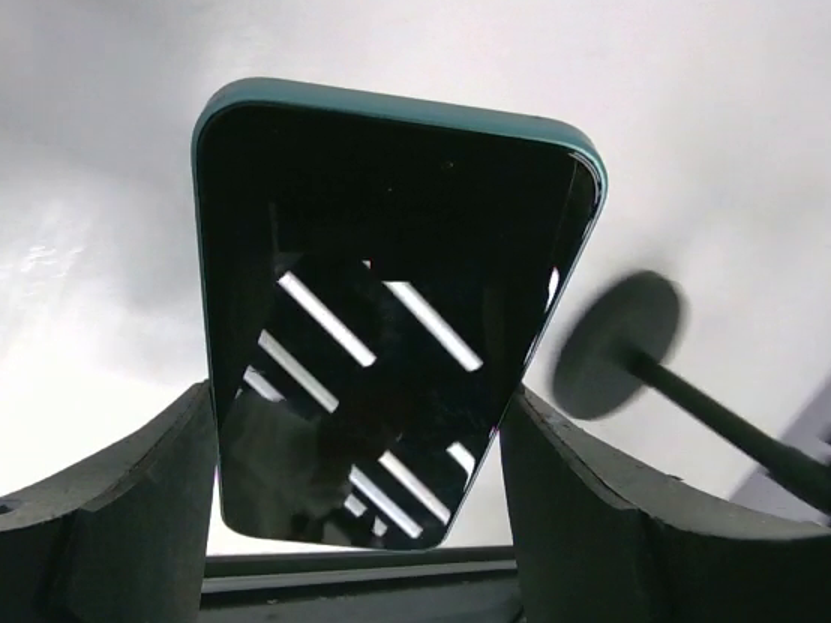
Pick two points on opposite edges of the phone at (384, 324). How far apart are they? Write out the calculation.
True size ~ 6.8 cm
Opposite edges: (205, 299), (534, 346)
Size in pixels = sqrt((534 - 205)**2 + (346 - 299)**2) = 332 px
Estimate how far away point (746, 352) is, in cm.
52.2
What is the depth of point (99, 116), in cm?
17.3
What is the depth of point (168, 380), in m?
0.234
